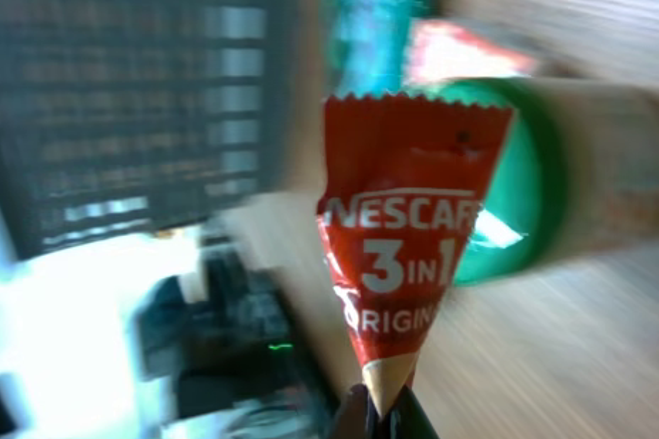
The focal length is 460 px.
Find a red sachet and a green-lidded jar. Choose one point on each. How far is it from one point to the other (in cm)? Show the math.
Red sachet: at (412, 147), depth: about 6.5 cm
Green-lidded jar: at (595, 174), depth: about 13.4 cm
Difference in the image plane: about 5.8 cm
Depth difference = 13.4 - 6.5 = 6.9 cm
Straight-line distance = sqrt(difference in the image plane^2 + depth difference^2) = sqrt(5.8^2 + 6.9^2) = 9.0 cm
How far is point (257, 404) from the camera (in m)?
0.48
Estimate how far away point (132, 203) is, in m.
0.45
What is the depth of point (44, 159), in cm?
38.1
